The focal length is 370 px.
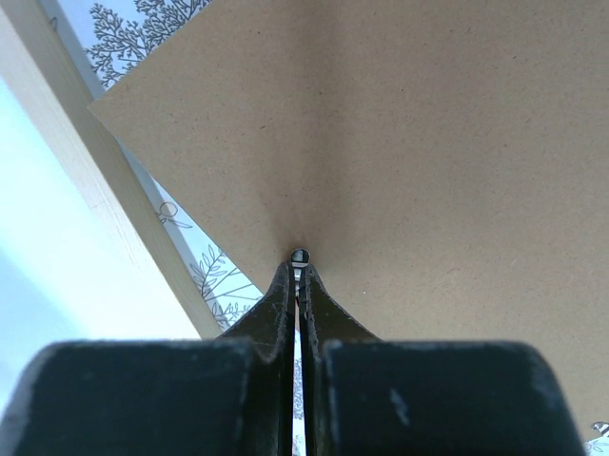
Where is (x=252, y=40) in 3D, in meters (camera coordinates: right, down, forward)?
(-0.016, -0.060, 0.117)

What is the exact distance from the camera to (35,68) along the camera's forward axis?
0.13m

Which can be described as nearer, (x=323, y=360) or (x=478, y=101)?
(x=323, y=360)

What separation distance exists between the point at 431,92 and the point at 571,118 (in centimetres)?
5.4

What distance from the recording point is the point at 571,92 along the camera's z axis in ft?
0.42

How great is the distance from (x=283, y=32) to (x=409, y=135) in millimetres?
55

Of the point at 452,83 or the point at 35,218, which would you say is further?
the point at 35,218

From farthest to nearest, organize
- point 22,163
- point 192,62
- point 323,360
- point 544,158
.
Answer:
point 22,163
point 544,158
point 192,62
point 323,360

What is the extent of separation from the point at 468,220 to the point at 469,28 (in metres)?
0.07

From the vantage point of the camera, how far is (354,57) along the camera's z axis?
0.398 ft

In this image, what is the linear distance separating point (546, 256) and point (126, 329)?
8.91 inches

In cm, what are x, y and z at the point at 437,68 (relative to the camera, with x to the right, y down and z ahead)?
(4.5, -5.4, 12.4)

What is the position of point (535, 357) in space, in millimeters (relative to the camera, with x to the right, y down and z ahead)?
(21, 12, 33)

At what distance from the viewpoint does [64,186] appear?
174mm

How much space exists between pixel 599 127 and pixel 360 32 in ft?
0.31

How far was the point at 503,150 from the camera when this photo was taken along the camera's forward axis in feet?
0.45

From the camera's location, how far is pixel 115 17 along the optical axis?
0.454ft

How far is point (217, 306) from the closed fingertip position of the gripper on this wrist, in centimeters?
8.1

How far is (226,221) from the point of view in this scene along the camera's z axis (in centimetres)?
14.5

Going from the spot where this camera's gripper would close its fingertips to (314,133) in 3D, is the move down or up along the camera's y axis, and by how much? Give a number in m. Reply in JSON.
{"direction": "up", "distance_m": 0.051}

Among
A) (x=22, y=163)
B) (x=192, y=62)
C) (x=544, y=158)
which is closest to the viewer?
(x=192, y=62)

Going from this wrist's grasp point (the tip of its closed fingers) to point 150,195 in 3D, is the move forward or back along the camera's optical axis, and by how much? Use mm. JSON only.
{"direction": "forward", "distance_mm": 27}

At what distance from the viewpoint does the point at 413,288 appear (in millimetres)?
165

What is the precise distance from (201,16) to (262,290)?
4.11 inches

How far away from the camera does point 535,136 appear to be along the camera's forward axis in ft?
0.44

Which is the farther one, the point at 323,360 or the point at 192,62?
the point at 192,62

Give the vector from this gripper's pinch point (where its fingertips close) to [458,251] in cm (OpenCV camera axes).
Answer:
(6.8, -0.8, 0.8)
